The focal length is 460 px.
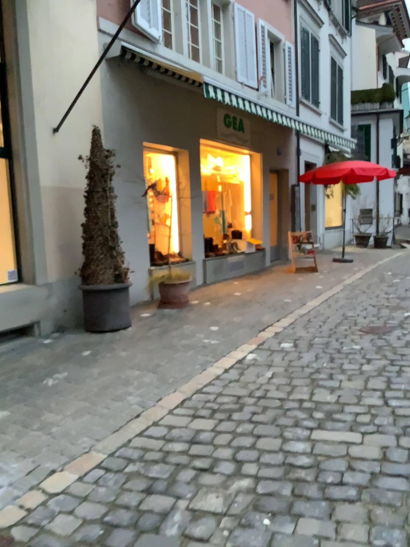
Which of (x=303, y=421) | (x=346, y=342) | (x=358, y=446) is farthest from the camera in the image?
(x=346, y=342)

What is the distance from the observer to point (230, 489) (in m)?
2.19

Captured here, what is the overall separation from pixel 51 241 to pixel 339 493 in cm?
392

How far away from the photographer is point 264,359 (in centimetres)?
402

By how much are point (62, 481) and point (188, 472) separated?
2.15ft

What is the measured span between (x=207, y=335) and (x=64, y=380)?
1593 mm

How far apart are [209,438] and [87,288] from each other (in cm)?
266

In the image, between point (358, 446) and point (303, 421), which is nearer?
point (358, 446)

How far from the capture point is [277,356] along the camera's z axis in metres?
4.05

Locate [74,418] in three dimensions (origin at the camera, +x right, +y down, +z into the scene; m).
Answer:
(-0.85, 0.99, 3.01)

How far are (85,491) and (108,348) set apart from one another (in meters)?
2.16

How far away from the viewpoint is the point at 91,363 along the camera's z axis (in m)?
4.00

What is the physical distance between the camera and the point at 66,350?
4.35 meters

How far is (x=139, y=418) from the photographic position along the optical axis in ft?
9.88

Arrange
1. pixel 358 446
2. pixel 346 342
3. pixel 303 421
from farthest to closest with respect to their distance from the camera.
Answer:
1. pixel 346 342
2. pixel 303 421
3. pixel 358 446

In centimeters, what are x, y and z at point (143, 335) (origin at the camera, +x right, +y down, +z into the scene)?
(-63, 70, 475)

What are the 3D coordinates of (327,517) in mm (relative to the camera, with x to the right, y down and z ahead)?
(516, 1050, 1926)

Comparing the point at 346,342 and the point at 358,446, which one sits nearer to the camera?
the point at 358,446

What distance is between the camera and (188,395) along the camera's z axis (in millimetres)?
3354

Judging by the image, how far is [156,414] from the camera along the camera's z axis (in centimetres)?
307

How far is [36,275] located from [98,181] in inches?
46.9

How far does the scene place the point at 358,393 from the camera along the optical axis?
312cm
